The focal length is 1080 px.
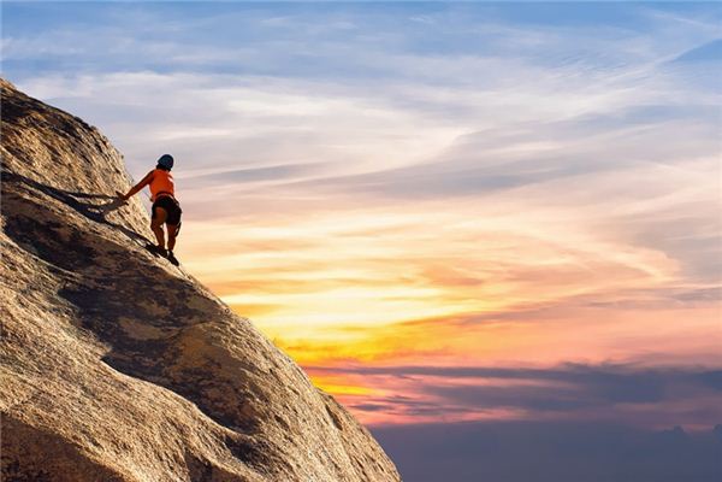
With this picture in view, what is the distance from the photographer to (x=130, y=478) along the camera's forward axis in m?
16.6

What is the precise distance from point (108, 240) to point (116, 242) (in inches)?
8.0

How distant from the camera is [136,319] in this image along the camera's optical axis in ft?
75.8

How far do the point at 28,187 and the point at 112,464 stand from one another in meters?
10.2

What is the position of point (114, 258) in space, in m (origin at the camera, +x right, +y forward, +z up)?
(-5.60, 24.52, -0.40)

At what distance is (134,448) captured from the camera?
17.6 m

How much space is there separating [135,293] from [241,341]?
105 inches

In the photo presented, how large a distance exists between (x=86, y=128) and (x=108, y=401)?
12940 millimetres

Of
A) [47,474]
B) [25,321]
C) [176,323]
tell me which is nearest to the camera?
[47,474]

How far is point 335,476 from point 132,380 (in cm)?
542

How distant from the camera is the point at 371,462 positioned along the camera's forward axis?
2772 cm

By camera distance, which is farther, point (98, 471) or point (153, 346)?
point (153, 346)

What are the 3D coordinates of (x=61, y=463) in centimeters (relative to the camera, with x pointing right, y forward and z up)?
(-449, 1617, -333)

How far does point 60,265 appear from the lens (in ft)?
76.8

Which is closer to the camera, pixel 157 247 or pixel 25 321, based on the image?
pixel 25 321

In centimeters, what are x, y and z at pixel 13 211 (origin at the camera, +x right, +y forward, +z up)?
(-764, 2372, 65)

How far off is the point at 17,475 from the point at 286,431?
6753 mm

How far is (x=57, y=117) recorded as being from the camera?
28703 millimetres

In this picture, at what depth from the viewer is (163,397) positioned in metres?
19.8

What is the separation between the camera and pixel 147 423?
18.4 metres

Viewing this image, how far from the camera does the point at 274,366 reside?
23.7 metres

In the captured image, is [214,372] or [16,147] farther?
[16,147]

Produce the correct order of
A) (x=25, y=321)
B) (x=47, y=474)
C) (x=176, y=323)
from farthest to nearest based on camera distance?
(x=176, y=323), (x=25, y=321), (x=47, y=474)
